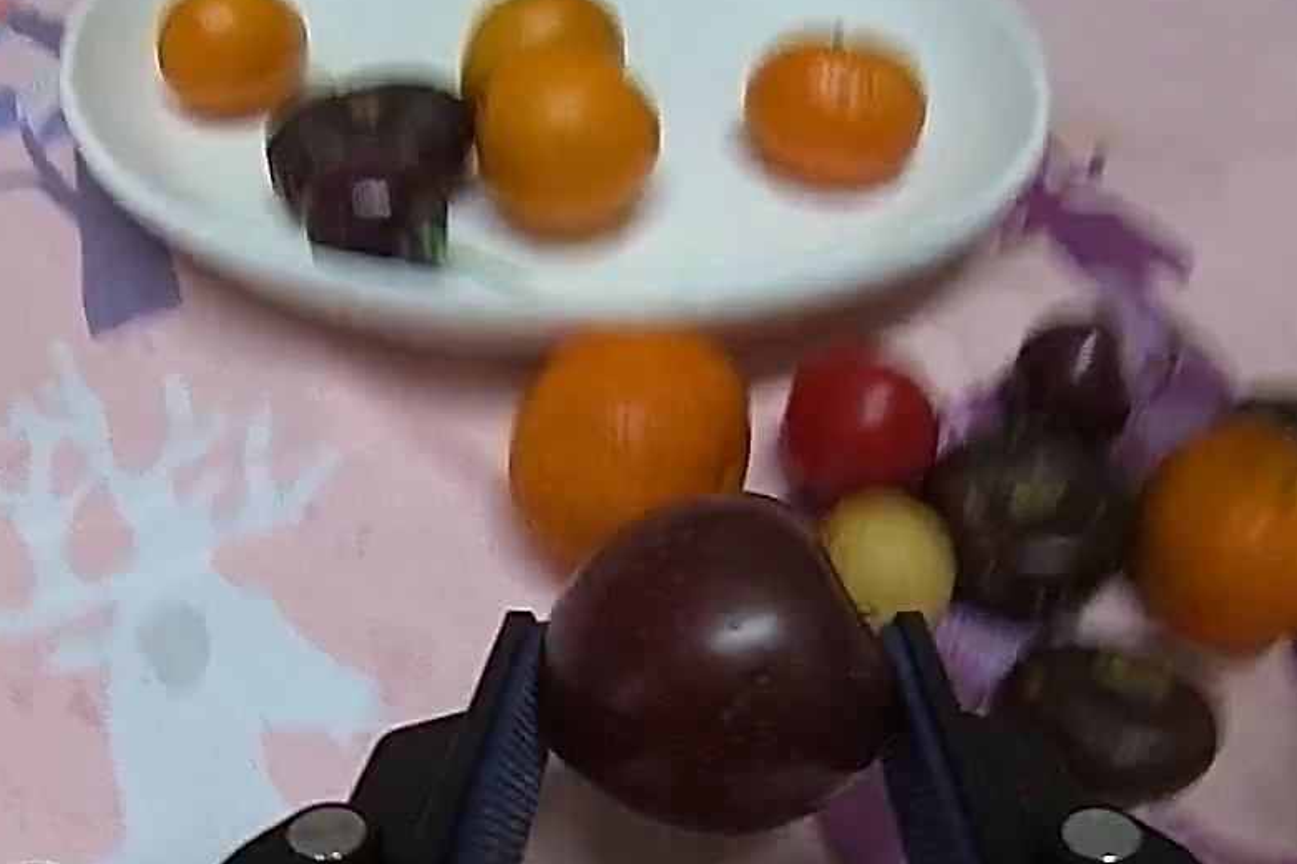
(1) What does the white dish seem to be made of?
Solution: It seems to be made of glazed ceramic.
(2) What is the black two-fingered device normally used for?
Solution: Gripping and picking up objects
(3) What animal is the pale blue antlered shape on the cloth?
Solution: Deer
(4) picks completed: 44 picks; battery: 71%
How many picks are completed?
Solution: 44 picks
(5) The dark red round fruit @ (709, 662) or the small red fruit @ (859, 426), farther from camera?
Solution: small red fruit
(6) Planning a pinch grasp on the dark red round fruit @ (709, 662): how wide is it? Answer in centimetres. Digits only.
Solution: 3.7
